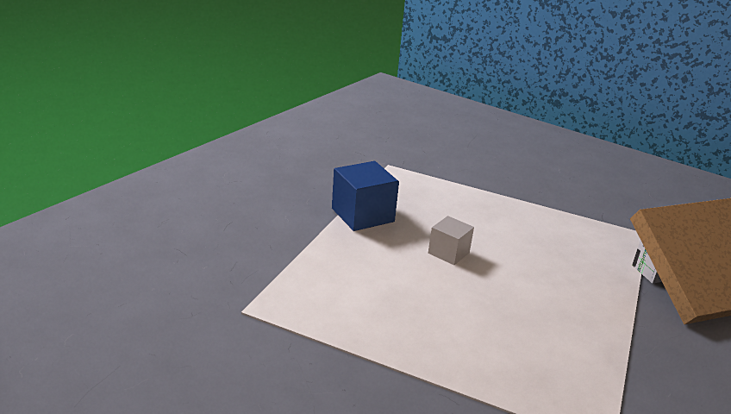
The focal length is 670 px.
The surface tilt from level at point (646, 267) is 90 deg.
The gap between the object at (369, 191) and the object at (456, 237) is 0.062 metres.
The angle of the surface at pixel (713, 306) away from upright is 62 deg.
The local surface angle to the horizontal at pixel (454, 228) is 0 deg.
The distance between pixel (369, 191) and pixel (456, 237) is 0.107 metres.
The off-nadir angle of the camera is 60 deg.
